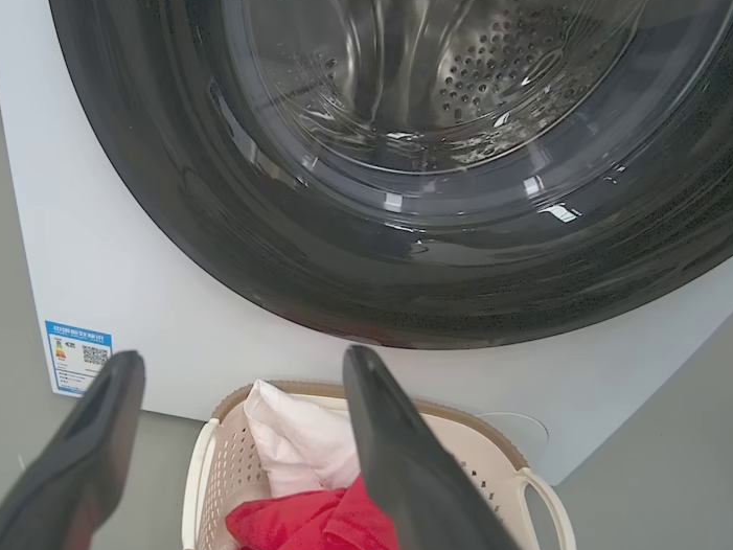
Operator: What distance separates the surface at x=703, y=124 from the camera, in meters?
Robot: 0.374 meters
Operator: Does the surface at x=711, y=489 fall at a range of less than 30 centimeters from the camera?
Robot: no
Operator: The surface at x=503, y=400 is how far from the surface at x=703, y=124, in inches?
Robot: 10.9 inches
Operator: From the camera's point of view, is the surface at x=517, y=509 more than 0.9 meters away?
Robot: no
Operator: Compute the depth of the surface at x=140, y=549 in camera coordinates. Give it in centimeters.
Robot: 43.0 centimeters
